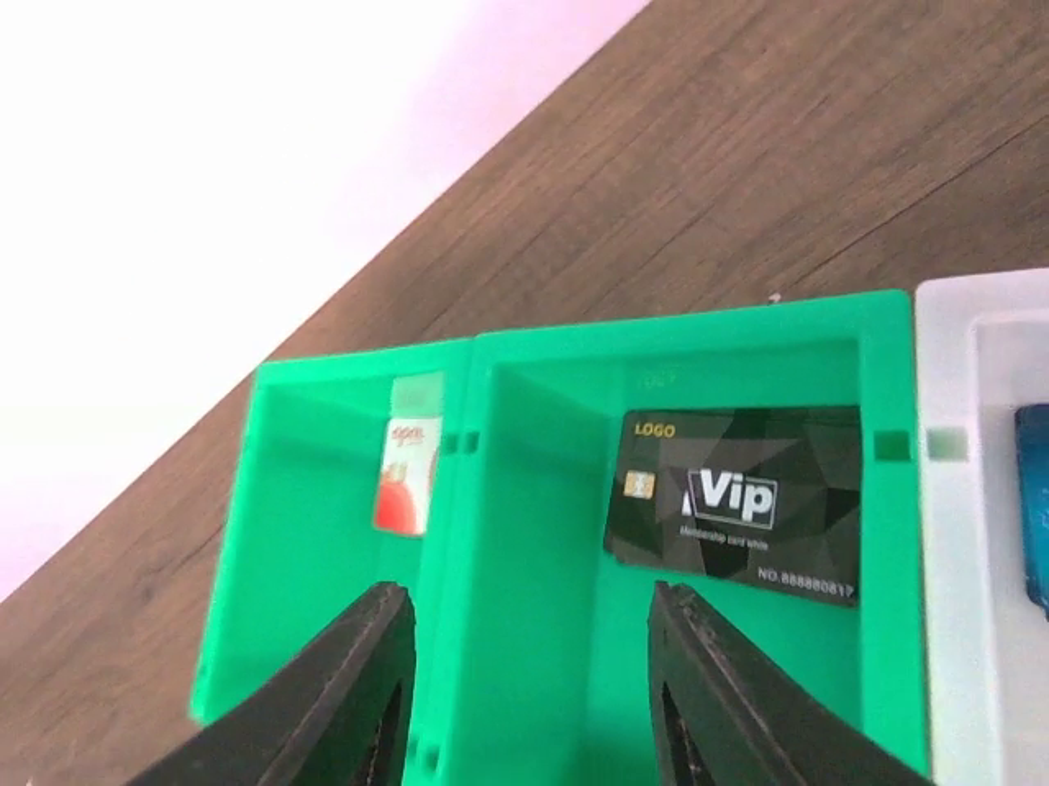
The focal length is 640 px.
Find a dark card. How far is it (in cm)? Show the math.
Location: (741, 495)
Opposite edges: (732, 578), (735, 409)
Size in the image = √((735 - 732)² + (578 - 409)²) = 169 px
Physical size ≈ 5.6 cm
Distance = focal length · physical size / size in the image = 640 · 5.6 / 169 = 21.2 cm
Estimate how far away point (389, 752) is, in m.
0.086
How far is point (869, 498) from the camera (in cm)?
13.3
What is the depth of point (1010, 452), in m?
0.179
